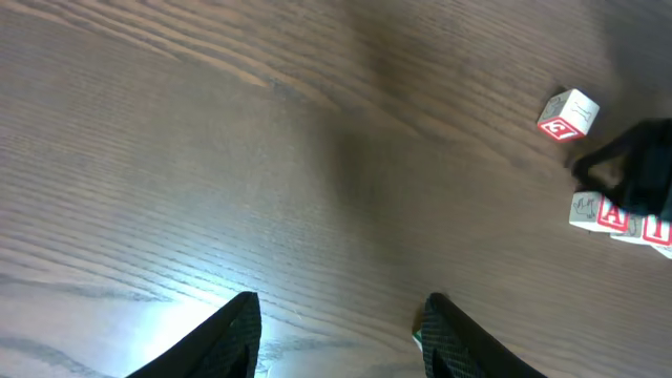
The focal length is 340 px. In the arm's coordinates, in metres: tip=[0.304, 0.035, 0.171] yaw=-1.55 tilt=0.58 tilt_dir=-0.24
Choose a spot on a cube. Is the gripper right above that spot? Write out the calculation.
Cube: at (647, 231)
Spot straight below the gripper: (298, 253)
Error right in the picture ≈ 0.293 m
Error up in the picture ≈ 0.020 m
Picture right, in the arm's axes = (cos(yaw), sin(yaw)) = (cos(-1.55), sin(-1.55)) = (0.021, -1.000)
Picture up, in the arm's axes = (-sin(yaw), cos(yaw)) = (1.000, 0.021)
Move = error right * picture right + error up * picture up = 0.293 * (0.021, -1.000) + 0.020 * (1.000, 0.021) = (0.026, -0.293) m
Target = tip + move = (0.304, 0.035) + (0.026, -0.293) = (0.330, -0.258) m
Distance to move = sqrt(0.026^2 + (-0.293)^2) = 0.294 m
Lined up (within 0.02 m)? 0.294 >= 0.02, so no
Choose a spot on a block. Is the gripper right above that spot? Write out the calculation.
Block: at (570, 110)
Spot straight below the gripper: (298, 253)
Error right in the picture ≈ 0.224 m
Error up in the picture ≈ 0.121 m
Picture right, in the arm's axes = (cos(yaw), sin(yaw)) = (cos(-1.55), sin(-1.55)) = (0.021, -1.000)
Picture up, in the arm's axes = (-sin(yaw), cos(yaw)) = (1.000, 0.021)
Move = error right * picture right + error up * picture up = 0.224 * (0.021, -1.000) + 0.121 * (1.000, 0.021) = (0.126, -0.221) m
Target = tip + move = (0.304, 0.035) + (0.126, -0.221) = (0.430, -0.186) m
Distance to move = sqrt(0.126^2 + (-0.221)^2) = 0.254 m
Lined up (within 0.02 m)? 0.254 >= 0.02, so no
